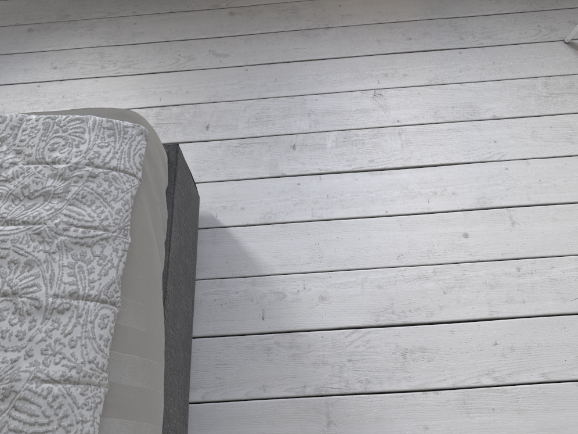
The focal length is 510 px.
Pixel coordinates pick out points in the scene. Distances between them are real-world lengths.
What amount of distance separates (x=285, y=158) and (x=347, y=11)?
762mm

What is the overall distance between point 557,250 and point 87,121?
1308 mm

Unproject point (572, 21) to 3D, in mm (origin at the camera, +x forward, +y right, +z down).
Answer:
(1960, 1081, -746)

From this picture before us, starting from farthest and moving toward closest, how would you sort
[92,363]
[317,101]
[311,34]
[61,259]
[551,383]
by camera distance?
[311,34]
[317,101]
[551,383]
[61,259]
[92,363]

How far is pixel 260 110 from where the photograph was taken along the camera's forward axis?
184 centimetres

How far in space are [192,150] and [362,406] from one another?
99 centimetres

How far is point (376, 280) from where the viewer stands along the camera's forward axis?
1486mm

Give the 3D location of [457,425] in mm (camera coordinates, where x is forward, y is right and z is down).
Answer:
(1284, 418, 518)

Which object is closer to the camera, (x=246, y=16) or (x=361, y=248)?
(x=361, y=248)

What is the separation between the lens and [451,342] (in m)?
1.39

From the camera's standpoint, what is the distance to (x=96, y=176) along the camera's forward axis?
1021 millimetres

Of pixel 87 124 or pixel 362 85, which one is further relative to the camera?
pixel 362 85

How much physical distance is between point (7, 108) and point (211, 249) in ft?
3.36

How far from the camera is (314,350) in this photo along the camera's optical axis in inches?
55.1

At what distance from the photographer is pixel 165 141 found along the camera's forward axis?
70.6 inches

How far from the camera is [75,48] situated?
2.06m

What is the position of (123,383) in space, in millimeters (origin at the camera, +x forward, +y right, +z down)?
(895, -287, 288)

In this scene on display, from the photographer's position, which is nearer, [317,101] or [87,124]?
[87,124]

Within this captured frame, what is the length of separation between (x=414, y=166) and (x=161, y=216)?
87 cm

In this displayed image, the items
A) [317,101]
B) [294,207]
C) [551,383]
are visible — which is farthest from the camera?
[317,101]

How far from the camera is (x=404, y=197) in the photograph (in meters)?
1.62

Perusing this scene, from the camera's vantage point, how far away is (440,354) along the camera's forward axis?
1.37 metres

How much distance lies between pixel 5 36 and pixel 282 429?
1.92 meters
